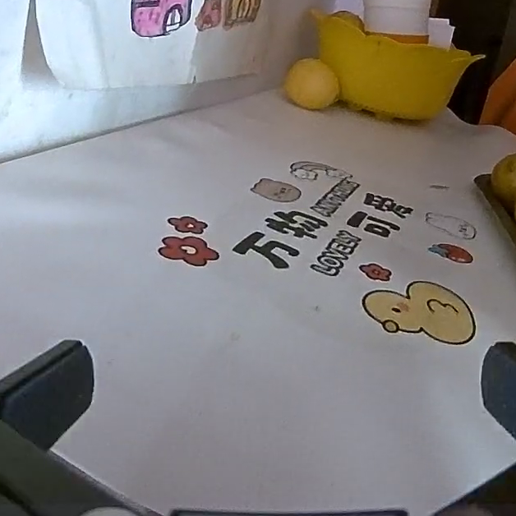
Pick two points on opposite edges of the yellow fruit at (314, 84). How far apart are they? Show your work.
Physical size: about 6.1 cm
Endpoints: (283, 84), (338, 84)
Size in the image = 338 - 283 = 55 px
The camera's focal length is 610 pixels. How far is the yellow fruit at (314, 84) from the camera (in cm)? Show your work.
Depth = focal length * physical size / size in the image = 610 * 6.1 / 55 = 67.7 cm
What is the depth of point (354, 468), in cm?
19.3
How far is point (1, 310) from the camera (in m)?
0.221
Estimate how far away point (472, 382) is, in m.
0.256
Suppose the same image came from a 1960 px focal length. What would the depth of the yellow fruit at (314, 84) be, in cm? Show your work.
Depth = focal length * physical size / size in the image = 1960 * 6.1 / 55 = 217.4 cm
